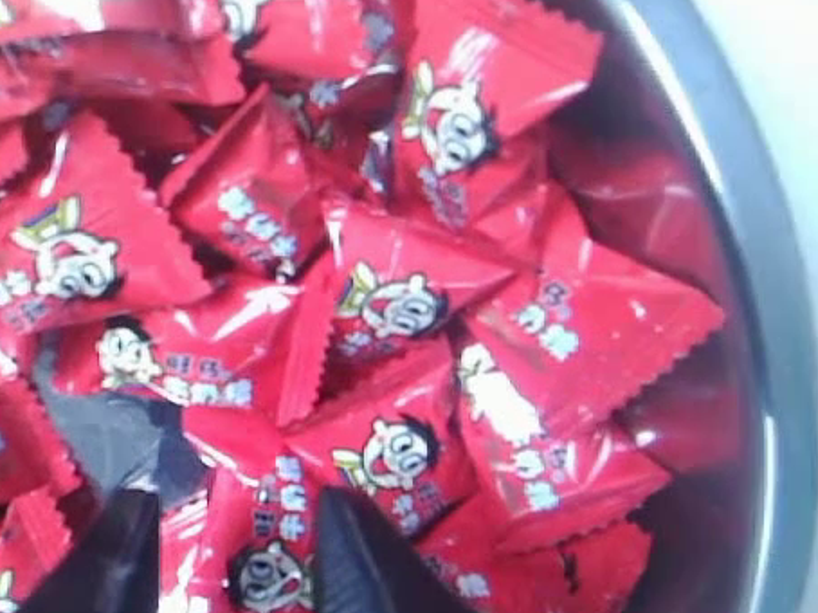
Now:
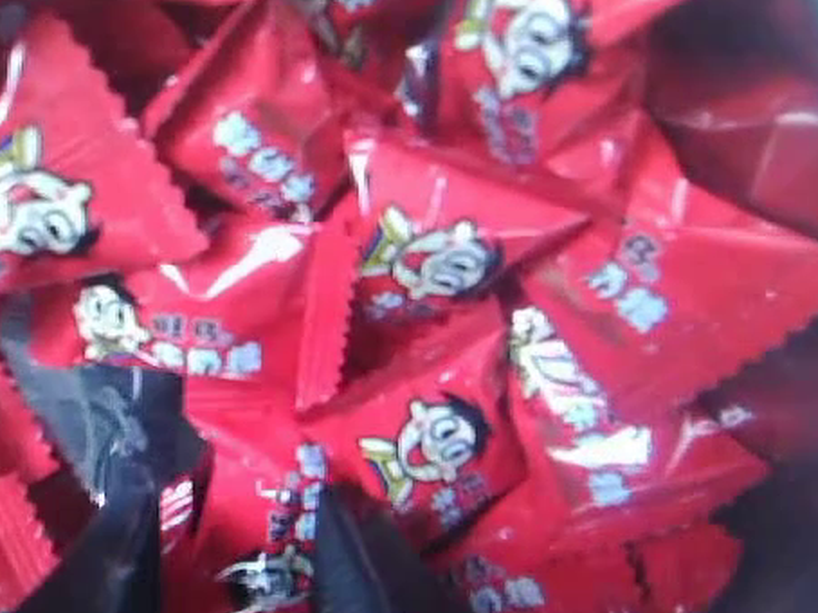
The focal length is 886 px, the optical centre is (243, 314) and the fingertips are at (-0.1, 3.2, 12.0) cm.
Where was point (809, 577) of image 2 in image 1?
[709, 565]
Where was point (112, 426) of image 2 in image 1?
[127, 448]
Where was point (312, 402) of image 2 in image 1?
[292, 418]
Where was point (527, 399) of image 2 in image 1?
[474, 421]
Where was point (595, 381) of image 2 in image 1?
[527, 403]
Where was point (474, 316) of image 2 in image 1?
[428, 351]
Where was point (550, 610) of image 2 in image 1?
[496, 601]
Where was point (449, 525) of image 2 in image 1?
[409, 528]
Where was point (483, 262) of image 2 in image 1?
[433, 307]
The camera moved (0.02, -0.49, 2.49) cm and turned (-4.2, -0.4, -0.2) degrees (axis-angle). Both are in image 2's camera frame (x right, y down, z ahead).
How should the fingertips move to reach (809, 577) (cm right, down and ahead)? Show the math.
Match in image 1: (709, 565)
Lens distortion: small
With the camera's turn undone = (709, 565) rotated by (4.2, 0.4, 0.2) degrees = (708, 499)
Parallax in x = 708 - 809 = -101 px
Pixels from centre = 708 - 243 = 465 px
Depth = (focal length × move right - pixels from centre × move ahead) / parallax = (886 × 0.02 - 465 × 2.49) / (-101) = (17.72 - 1157.85) / (-101) = -1140.13 / (-101) = 11.3 cm
Right of the camera = (x - centre x) × depth / focal length = (809 - 243) × 11.3 / 886 = 7.2 cm
Down from the camera = (y - centre y) × depth / focal length = (577 - 314) × 11.3 / 886 = 3.4 cm
From the fingertips = (right, down, depth) - fingertips = (7.2, 3.4, 11.3) - (-0.1, 3.2, 12.0) = (7.3, 0.2, -0.7) cm
If I closed now, would that point be between the fingertips? no
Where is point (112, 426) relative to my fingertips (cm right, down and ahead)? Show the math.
Match in image 1: (127, 448)
Lens distortion: small
With the camera's turn undone = (127, 448) rotated by (4.2, 0.4, 0.2) degrees = (134, 382)
Parallax in y = 382 - 426 = -44 px
Pixels from centre = 382 - 314 = 68 px
Depth = (focal length × move down - pixels from centre × move ahead) / parallax = (886 × (-0.49) - 68 × 2.49) / (-44) = (-434.14 - 169.32) / (-44) = -603.46 / (-44) = 13.7 cm
Right of the camera = (x - centre x) × depth / focal length = (112 - 243) × 13.7 / 886 = -2.0 cm
Down from the camera = (y - centre y) × depth / focal length = (426 - 314) × 13.7 / 886 = 1.7 cm
From the fingertips = (right, down, depth) - fingertips = (-2.0, 1.7, 13.7) - (-0.1, 3.2, 12.0) = (-1.9, -1.5, 1.7) cm
If I closed now, would that point be between the fingertips? no
